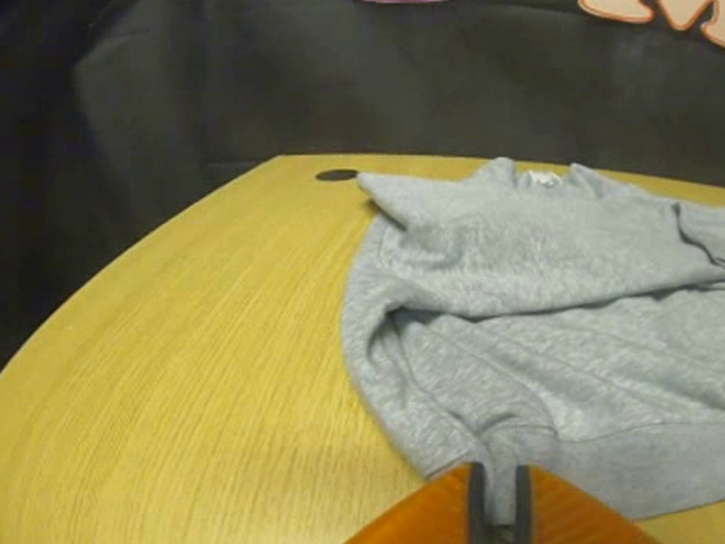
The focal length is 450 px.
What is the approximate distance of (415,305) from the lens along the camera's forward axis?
26.4 cm

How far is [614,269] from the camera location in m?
0.279

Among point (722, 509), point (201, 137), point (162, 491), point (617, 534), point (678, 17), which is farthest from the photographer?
point (201, 137)

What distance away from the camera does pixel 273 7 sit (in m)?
0.608

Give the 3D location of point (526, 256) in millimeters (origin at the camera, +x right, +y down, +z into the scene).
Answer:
(116, -14, 301)

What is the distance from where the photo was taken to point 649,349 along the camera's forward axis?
20.7 cm

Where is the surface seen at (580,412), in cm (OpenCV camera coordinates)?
(10.0, 7.6, 18.0)

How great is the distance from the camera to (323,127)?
0.753m

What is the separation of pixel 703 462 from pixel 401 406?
0.146m

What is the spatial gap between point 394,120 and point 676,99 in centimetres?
48.6

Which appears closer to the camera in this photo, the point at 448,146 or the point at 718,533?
the point at 718,533

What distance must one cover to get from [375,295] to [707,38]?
28.68 inches

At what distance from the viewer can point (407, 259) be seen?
0.320 m

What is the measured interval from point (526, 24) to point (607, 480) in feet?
2.443

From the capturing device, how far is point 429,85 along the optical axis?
702 millimetres

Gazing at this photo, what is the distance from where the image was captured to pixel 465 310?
26.4cm

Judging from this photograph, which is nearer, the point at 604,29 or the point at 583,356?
the point at 583,356

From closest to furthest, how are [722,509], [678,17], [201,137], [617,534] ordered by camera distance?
[617,534], [722,509], [678,17], [201,137]

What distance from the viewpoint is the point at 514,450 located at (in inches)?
6.20

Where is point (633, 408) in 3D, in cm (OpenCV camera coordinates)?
(12.6, 7.4, 17.2)

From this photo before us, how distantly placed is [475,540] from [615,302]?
0.234 m

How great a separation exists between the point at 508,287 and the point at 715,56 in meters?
0.660

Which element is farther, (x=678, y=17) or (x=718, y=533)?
(x=678, y=17)
